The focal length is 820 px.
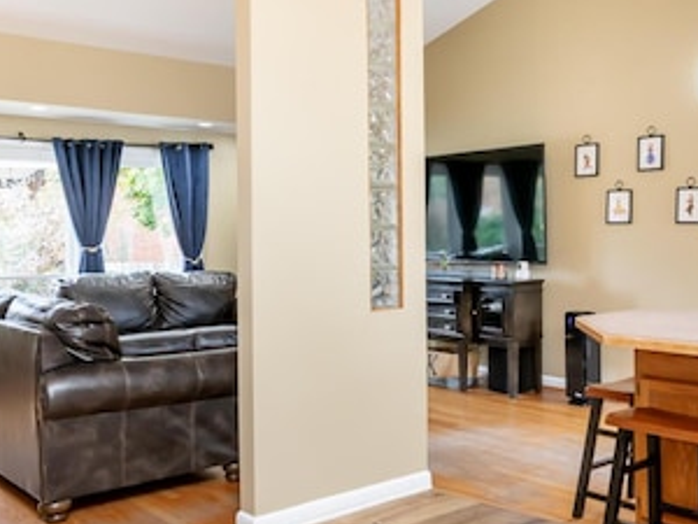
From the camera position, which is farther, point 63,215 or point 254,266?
point 63,215

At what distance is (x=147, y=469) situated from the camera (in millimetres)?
3895

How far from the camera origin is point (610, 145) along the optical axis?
5.86m

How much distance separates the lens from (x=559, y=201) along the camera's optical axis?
6.24 m

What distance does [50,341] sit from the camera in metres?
3.63

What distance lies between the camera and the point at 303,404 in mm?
3461

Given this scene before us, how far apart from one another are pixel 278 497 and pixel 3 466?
1547 mm

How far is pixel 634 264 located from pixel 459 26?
8.80 feet

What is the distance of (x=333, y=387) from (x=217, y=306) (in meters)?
1.86

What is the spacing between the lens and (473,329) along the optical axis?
6.37 metres

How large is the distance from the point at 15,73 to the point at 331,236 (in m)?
3.83

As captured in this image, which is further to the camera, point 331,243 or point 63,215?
point 63,215

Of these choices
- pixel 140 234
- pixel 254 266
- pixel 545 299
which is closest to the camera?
pixel 254 266

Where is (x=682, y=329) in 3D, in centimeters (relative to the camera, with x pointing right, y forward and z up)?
(115, 273, -23)

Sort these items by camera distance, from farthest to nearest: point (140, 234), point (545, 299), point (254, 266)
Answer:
point (140, 234)
point (545, 299)
point (254, 266)

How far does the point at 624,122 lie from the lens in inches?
227

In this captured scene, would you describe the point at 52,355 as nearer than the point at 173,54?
Yes

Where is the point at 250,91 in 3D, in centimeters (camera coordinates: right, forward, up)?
(-39, 330, 69)

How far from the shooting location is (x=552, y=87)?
20.6 ft

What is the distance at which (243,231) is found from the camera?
3.35m

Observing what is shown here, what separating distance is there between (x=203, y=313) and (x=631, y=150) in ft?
10.5

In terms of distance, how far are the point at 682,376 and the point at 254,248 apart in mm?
1732

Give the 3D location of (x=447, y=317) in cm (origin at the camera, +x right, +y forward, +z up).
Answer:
(80, 649, -44)
